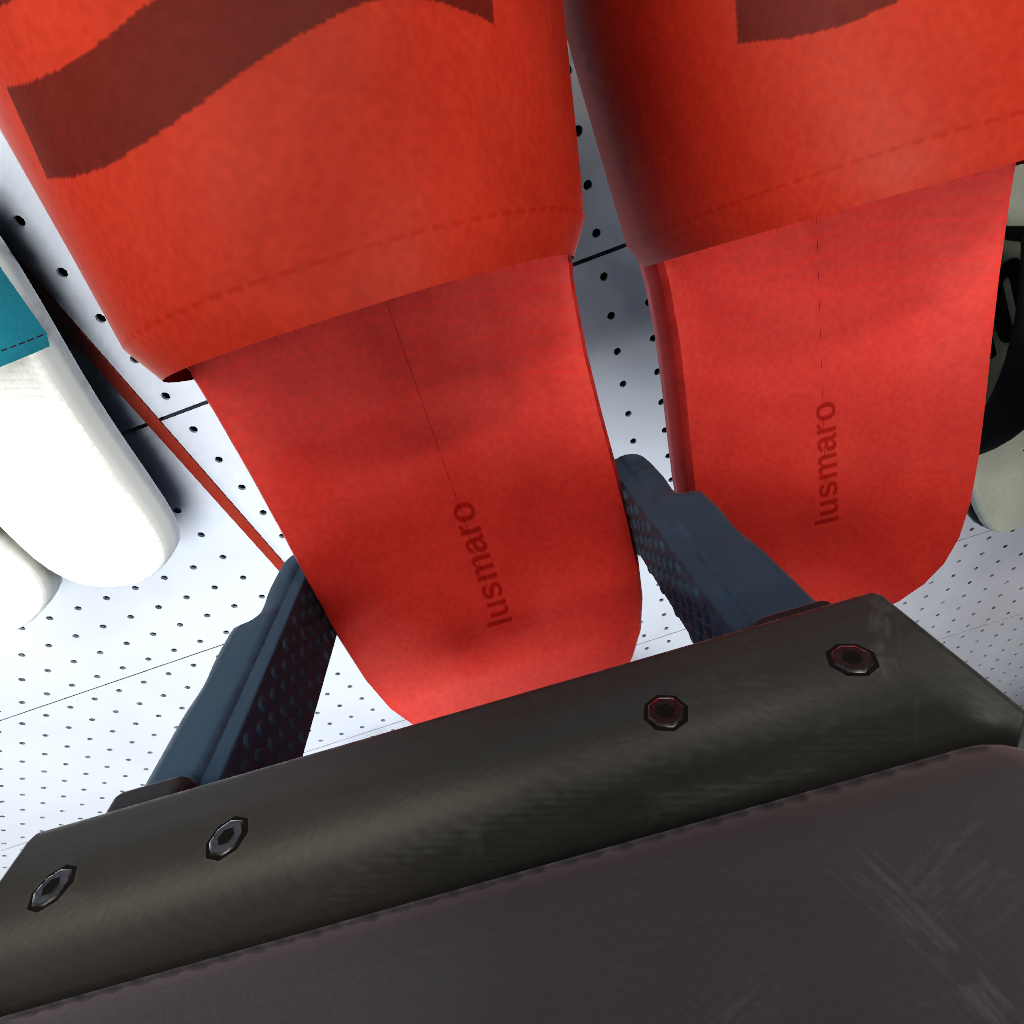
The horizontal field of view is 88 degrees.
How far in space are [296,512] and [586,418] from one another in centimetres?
7.3

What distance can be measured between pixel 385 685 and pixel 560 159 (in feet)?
0.42

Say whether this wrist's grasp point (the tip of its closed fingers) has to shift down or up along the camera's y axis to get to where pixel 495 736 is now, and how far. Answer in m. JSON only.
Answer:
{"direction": "down", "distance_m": 0.020}

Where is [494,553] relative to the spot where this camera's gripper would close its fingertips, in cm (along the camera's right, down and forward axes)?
(0.7, 0.5, -1.3)

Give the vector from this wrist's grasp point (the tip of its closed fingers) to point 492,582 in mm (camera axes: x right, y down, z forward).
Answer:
(6, 13, -10)

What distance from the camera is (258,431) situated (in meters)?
0.12

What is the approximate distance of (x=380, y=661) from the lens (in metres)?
0.14

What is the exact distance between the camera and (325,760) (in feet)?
0.21

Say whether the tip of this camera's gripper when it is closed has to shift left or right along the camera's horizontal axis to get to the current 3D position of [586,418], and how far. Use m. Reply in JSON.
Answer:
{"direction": "right", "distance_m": 0.029}

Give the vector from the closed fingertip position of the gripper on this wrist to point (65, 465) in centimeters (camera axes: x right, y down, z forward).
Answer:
(-23.0, -3.1, 13.2)

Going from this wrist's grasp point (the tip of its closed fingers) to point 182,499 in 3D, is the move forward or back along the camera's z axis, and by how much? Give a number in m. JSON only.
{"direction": "forward", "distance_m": 0.214}

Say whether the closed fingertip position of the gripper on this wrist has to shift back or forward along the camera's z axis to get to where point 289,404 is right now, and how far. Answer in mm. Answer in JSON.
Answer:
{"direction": "back", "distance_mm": 31}

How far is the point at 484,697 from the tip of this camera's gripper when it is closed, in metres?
0.05

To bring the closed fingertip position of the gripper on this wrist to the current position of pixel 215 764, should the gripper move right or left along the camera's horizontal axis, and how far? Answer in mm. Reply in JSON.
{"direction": "left", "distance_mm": 37}

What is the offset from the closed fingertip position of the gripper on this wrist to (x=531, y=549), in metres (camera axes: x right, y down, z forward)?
(0.017, 0.004, -0.013)

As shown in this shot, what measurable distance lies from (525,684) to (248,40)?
0.475ft

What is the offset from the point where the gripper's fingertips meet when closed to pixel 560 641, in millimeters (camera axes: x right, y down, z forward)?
(26, 31, -2)

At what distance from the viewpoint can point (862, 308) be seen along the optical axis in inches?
5.43

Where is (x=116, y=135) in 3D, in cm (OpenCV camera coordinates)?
(-5.1, -4.8, 6.8)

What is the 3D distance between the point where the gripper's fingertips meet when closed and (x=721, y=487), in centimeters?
7.4
